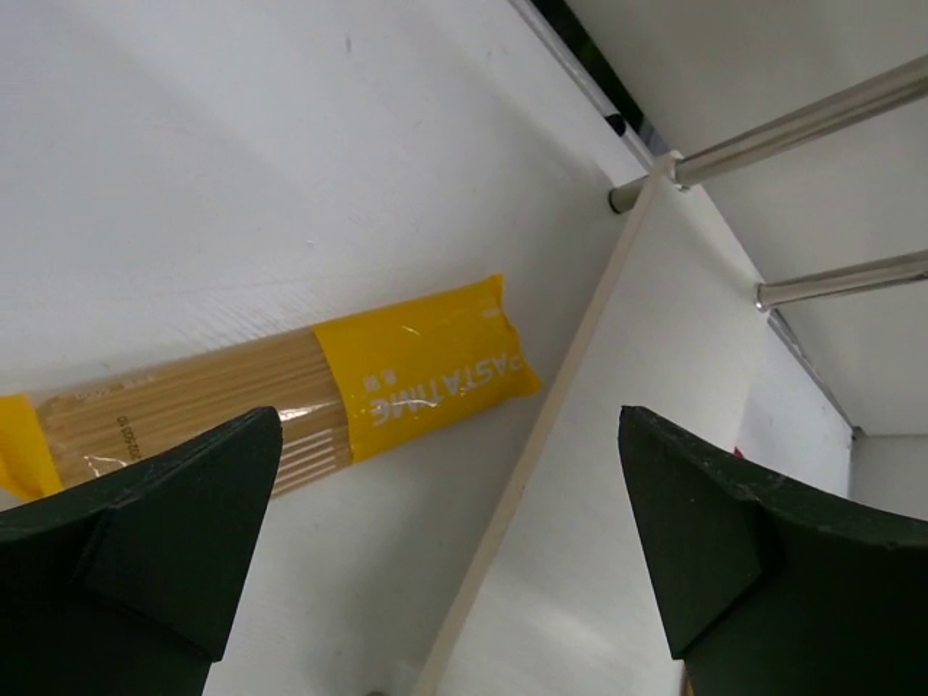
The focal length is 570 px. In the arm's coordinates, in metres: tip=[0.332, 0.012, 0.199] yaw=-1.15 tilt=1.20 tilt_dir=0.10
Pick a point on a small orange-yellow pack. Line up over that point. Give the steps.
Small orange-yellow pack: at (363, 383)
Where the gripper would land: (227, 442)
Offset right in the image ≈ 0.064 m
Offset up in the image ≈ 0.034 m
Image right, in the arm's axes = (cos(yaw), sin(yaw)) = (cos(-1.15), sin(-1.15)) = (0.408, -0.913)
Image up, in the arm's axes = (-sin(yaw), cos(yaw)) = (0.913, 0.408)
Move = offset right × image right + offset up × image up = 0.064 × (0.408, -0.913) + 0.034 × (0.913, 0.408) = (0.057, -0.045) m
Goal = tip + move = (0.332, 0.012) + (0.057, -0.045) = (0.389, -0.033) m
Length of the move = √(0.057² + (-0.045)²) = 0.073 m
Already lined up (within 0.02 m)? 0.073 ≥ 0.02, so no
